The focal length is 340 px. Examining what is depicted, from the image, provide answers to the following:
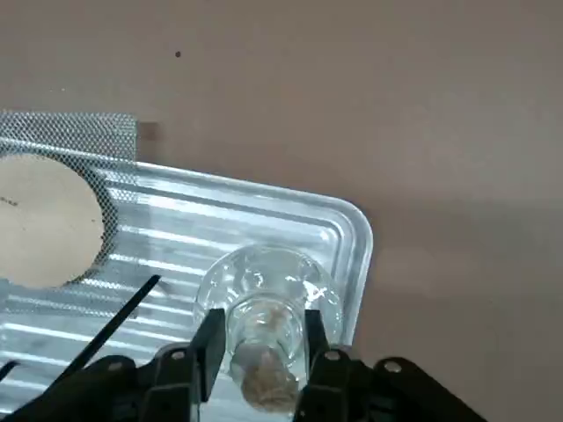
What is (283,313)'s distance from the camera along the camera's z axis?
165 millimetres

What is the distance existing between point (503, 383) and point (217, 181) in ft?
0.780

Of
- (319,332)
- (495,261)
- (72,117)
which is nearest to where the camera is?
(319,332)

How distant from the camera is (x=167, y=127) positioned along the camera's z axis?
0.213 meters

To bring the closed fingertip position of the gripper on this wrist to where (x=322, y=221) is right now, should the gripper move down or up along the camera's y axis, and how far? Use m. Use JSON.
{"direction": "up", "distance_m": 0.047}

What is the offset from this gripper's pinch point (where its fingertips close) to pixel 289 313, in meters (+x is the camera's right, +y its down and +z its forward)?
(0.012, -0.003, 0.011)

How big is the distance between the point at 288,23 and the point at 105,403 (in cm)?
20.7

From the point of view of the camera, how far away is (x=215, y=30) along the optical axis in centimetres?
20.4

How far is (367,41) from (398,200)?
9.9cm

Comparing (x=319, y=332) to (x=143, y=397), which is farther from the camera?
(x=319, y=332)

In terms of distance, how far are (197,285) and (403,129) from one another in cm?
16.4

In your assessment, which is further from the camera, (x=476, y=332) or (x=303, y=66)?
(x=476, y=332)

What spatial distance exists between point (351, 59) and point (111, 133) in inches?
5.95

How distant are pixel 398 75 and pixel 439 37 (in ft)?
0.105

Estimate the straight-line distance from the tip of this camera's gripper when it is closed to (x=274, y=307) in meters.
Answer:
0.013

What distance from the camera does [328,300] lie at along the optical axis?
0.201 metres

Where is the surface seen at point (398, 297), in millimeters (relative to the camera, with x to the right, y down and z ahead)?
(77, 54, 226)

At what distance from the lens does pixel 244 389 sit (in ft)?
0.423

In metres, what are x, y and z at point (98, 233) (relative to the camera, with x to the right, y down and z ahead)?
(-0.114, 0.011, 0.210)

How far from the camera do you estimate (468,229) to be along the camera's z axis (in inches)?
8.62

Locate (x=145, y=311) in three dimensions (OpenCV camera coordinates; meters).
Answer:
(-0.091, 0.064, 0.226)

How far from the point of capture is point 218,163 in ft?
0.706

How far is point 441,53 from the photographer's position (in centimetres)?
20.4

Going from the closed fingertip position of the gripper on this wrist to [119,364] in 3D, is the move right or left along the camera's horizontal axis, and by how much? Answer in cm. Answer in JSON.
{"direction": "left", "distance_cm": 4.1}

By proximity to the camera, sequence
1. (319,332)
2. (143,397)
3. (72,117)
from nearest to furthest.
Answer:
(143,397), (319,332), (72,117)

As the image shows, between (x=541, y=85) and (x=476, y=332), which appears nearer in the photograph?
(x=541, y=85)

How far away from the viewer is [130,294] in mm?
224
